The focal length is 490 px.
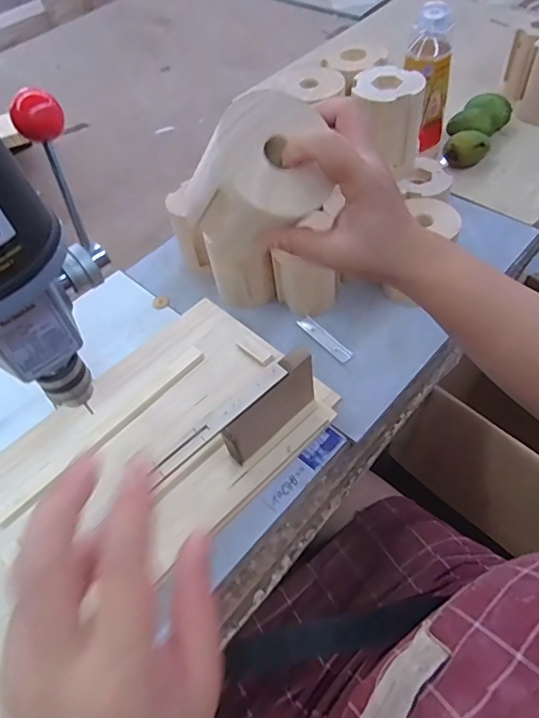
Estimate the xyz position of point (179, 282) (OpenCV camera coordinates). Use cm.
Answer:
(-11.8, -10.1, 63.8)

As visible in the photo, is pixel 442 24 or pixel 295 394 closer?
pixel 295 394

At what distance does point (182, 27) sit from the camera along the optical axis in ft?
3.459

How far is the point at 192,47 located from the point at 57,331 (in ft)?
3.094

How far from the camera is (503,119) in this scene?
723mm

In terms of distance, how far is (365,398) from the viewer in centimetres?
52.2

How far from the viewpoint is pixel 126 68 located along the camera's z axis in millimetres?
984

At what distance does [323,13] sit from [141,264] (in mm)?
810

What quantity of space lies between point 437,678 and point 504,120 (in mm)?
760

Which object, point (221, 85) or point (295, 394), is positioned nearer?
point (295, 394)

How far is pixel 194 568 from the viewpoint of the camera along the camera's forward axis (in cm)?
21.1

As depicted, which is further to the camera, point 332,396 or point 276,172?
point 332,396

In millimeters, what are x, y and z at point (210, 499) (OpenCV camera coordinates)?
(-51, 121, 425)

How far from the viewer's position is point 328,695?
0.411 m

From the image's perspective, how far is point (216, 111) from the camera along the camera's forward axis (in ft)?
3.075

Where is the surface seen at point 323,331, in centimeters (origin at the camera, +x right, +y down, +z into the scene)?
(6.4, -3.2, 57.0)

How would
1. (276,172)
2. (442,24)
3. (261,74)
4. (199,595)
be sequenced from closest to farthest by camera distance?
(199,595) → (276,172) → (442,24) → (261,74)

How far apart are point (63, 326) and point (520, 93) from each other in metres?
0.813

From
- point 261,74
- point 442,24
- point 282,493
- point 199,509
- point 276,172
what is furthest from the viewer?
point 261,74

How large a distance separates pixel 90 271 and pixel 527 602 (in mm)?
318

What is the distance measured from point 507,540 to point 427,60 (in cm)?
63.0

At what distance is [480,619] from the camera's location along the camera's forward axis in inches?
10.14

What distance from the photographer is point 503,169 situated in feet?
2.319
